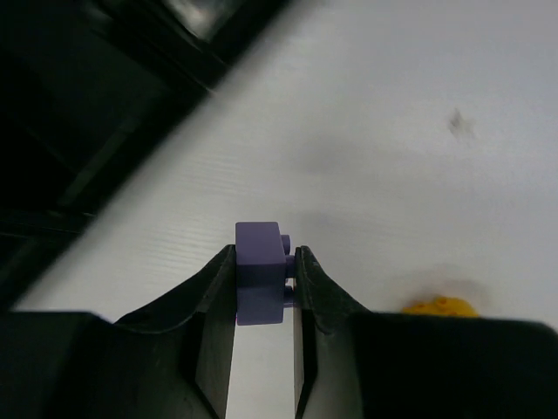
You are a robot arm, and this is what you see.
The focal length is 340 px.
pixel (518, 16) camera range: 188mm
pixel (30, 32) distance from viewpoint: 197mm
farther target (pixel (101, 195), pixel (405, 250)): pixel (405, 250)
pixel (119, 236) camera range: 243mm
pixel (461, 359) camera depth: 32mm
